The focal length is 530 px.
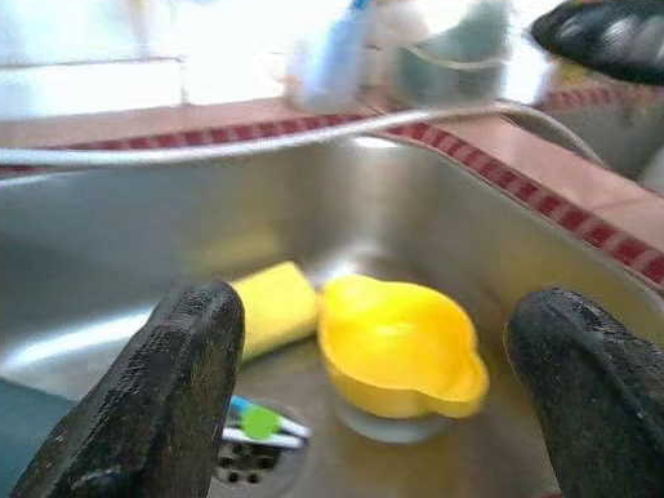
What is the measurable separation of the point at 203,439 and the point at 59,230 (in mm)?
321

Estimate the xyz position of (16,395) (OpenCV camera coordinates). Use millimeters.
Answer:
(-170, 79, 278)

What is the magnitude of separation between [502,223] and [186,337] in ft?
1.010

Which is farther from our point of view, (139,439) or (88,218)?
(88,218)

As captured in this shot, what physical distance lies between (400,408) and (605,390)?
26.1cm

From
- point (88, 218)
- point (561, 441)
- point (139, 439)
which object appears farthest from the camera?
point (88, 218)

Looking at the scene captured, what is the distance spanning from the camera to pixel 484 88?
42.2cm

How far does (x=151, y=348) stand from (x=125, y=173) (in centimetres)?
30.8

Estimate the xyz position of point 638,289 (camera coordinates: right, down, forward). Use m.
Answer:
(0.161, 0.021, 0.268)

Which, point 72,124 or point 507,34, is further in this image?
point 507,34

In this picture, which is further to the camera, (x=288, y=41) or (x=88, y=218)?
(x=288, y=41)

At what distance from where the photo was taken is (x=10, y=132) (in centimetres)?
36.2

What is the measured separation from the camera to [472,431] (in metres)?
0.344

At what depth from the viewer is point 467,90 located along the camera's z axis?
0.416 m

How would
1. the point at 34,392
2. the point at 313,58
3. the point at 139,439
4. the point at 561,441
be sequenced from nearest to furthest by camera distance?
1. the point at 139,439
2. the point at 561,441
3. the point at 34,392
4. the point at 313,58

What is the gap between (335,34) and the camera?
397 mm

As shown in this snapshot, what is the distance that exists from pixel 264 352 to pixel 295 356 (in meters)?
0.025

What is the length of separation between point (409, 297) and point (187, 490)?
31.9cm

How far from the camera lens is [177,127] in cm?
39.1

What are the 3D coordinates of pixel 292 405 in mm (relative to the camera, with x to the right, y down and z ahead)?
(-28, 111, 366)

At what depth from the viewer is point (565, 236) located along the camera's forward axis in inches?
12.10

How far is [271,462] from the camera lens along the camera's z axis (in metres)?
0.333

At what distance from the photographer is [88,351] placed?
38.1 cm
